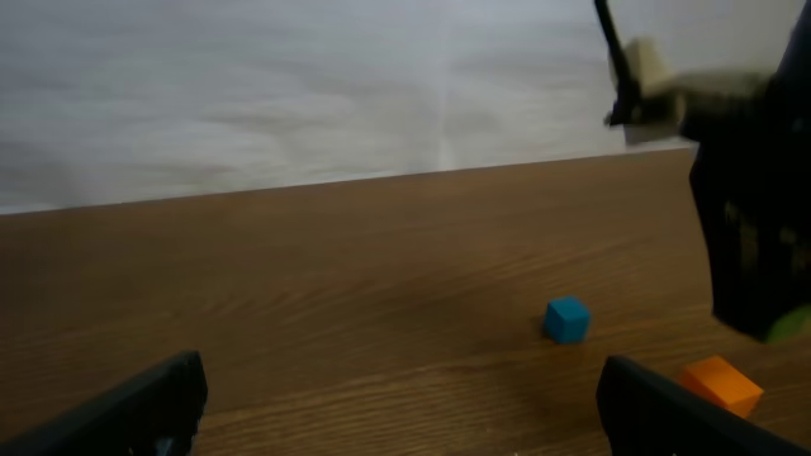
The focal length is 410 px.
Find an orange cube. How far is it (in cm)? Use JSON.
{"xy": [721, 383], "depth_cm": 23.2}
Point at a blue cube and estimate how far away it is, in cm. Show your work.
Position in the image: (567, 321)
Opposite edges: (542, 320), (589, 320)
Apparent size = 589 - 542 = 47 px
Real size ≈ 3.8 cm
Distance from the camera = focal length * real size / apparent size = 410 * 3.8 / 47 = 33.1 cm
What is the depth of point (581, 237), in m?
0.506
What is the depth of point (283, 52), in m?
0.542
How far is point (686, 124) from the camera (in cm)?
16.8
